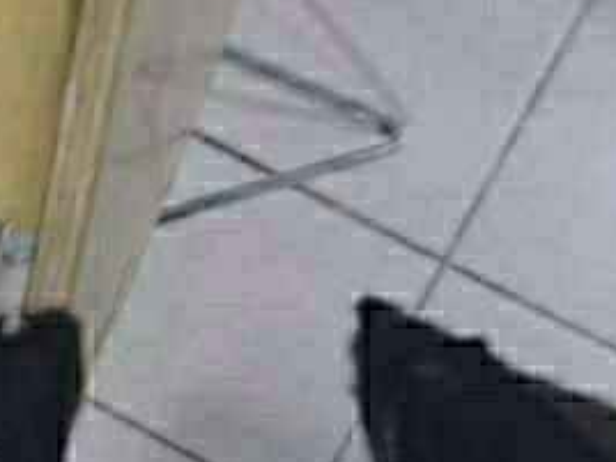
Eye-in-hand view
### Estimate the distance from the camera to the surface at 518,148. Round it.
43 inches.

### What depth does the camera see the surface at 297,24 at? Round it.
43 inches.

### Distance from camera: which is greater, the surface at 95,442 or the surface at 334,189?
The surface at 95,442.

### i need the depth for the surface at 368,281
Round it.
46 inches.

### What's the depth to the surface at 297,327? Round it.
48 inches.

